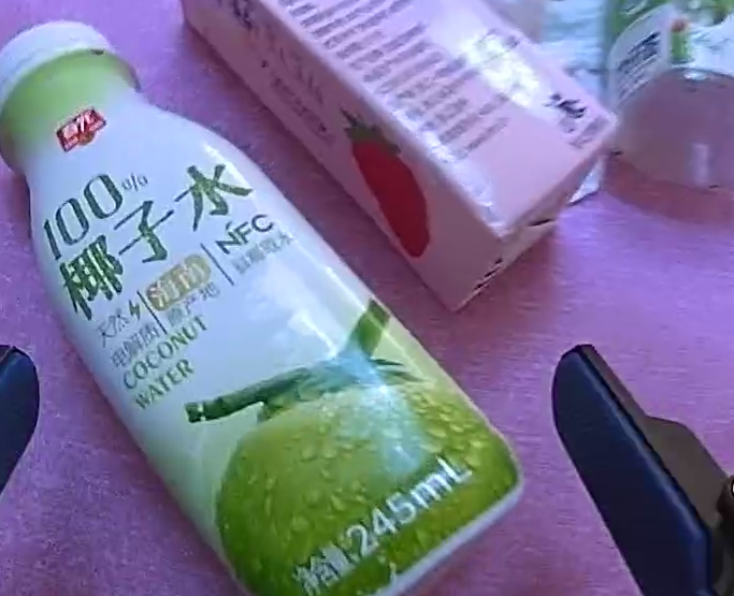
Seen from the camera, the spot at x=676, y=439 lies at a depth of 0.090 m.
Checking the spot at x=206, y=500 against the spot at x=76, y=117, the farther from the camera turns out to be the spot at x=76, y=117.
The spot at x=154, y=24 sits 0.182 m from the camera.
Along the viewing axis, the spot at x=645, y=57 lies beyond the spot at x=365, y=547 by 0.051 m.
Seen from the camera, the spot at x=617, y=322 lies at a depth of 0.162 m.
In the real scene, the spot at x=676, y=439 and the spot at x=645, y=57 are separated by 0.096 m, point to point.
